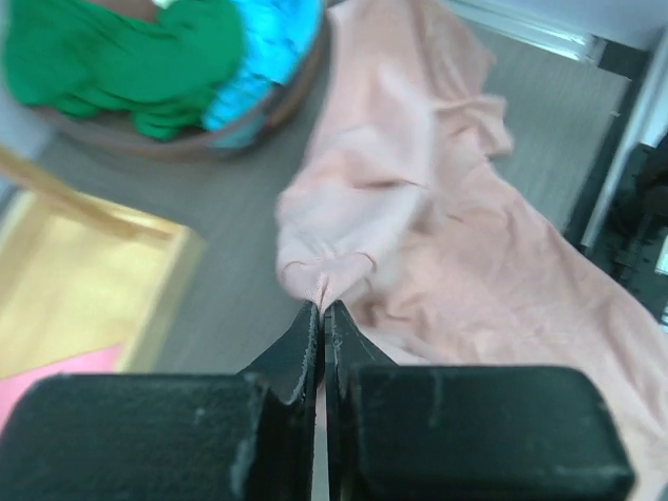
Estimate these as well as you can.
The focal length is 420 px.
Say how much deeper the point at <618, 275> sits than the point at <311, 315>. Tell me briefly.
Roughly 34.6 centimeters farther from the camera.

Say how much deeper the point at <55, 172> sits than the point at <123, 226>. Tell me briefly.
Roughly 7.9 centimeters farther from the camera.

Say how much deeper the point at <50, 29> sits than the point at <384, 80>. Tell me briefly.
Roughly 22.3 centimeters farther from the camera.

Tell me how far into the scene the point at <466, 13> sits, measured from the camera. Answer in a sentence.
It's roughly 62.0 centimeters from the lens.

